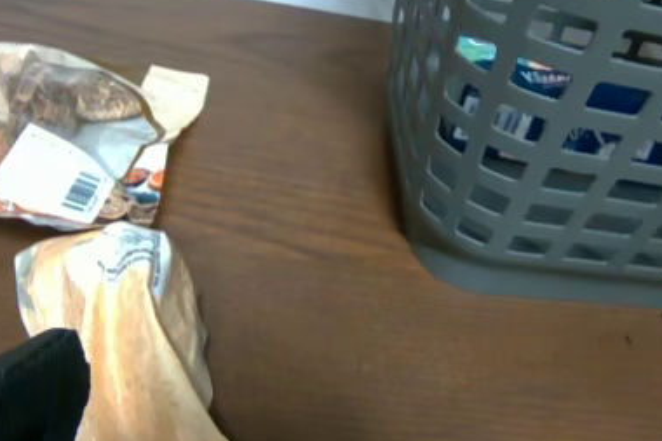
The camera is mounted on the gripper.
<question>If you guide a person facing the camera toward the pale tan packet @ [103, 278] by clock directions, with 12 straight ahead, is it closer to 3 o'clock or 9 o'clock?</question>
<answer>3 o'clock</answer>
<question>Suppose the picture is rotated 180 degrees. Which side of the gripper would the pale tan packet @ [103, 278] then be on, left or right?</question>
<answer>right</answer>
